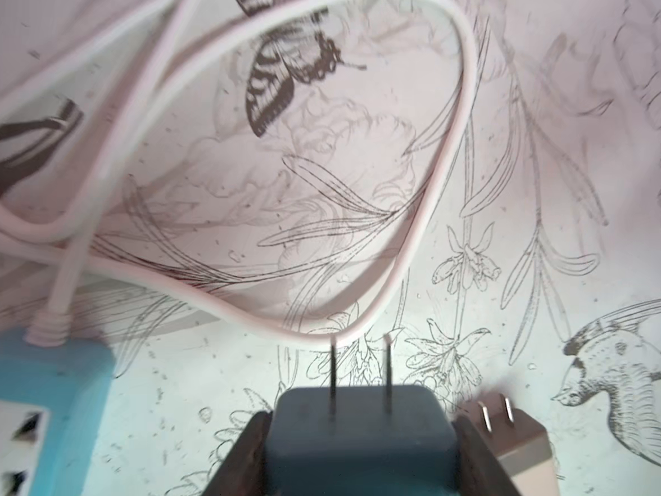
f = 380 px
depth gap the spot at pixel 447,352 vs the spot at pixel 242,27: 27 mm
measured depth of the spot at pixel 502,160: 204 mm
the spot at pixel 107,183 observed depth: 173 mm
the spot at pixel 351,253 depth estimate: 193 mm
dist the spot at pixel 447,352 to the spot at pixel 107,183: 180 mm
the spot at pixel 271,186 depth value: 187 mm
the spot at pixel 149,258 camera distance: 181 mm
